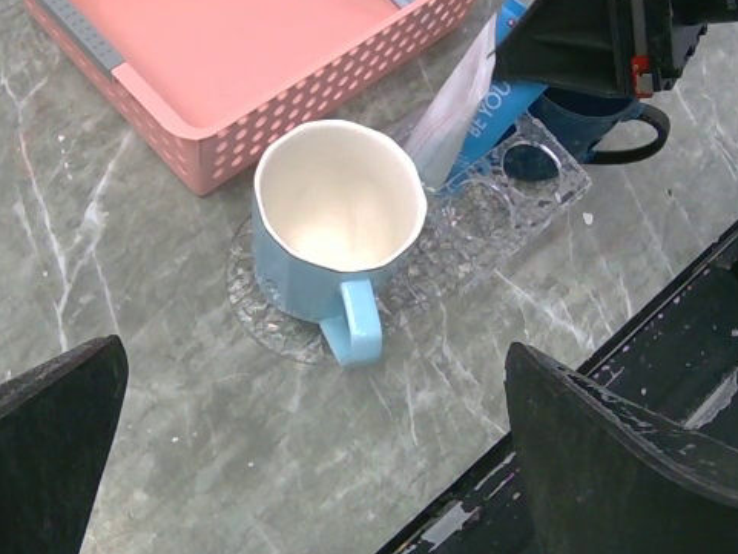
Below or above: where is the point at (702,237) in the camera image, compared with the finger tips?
above
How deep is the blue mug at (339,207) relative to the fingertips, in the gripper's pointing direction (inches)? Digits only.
7.1
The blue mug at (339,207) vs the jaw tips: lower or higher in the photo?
higher
